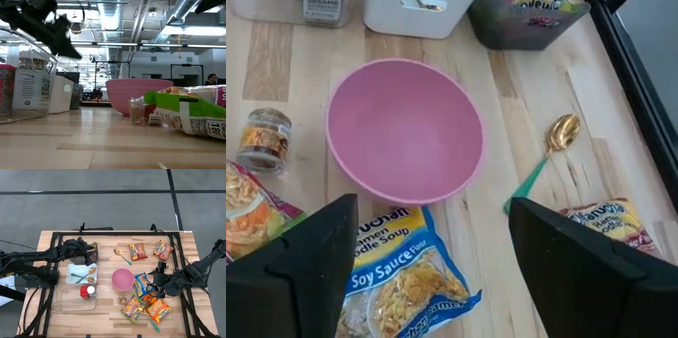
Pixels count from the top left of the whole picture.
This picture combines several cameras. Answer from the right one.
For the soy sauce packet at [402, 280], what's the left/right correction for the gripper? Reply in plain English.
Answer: Roughly 12 millimetres to the left.
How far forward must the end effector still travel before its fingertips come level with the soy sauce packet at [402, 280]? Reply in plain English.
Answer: 123 millimetres in the pointing direction.
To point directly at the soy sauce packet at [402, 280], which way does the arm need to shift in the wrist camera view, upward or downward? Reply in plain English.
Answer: Down, toward the soy sauce packet at [402, 280].
